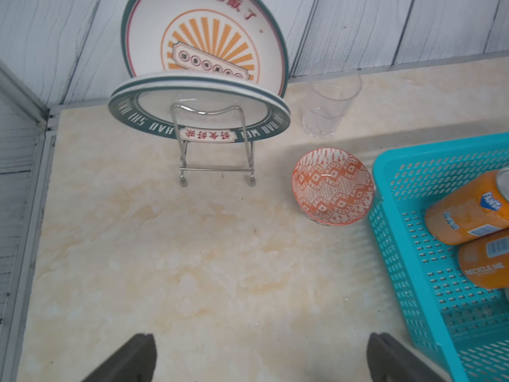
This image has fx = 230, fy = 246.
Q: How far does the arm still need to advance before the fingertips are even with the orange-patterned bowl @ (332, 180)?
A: 284 mm
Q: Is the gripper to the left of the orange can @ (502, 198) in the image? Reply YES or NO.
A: YES
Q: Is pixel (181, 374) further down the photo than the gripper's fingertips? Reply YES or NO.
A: YES
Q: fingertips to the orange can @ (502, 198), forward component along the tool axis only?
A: 169 mm
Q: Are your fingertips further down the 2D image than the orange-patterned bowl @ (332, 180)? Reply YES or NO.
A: YES
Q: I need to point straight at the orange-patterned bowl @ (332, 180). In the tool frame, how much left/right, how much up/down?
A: 126 mm right, 43 mm down
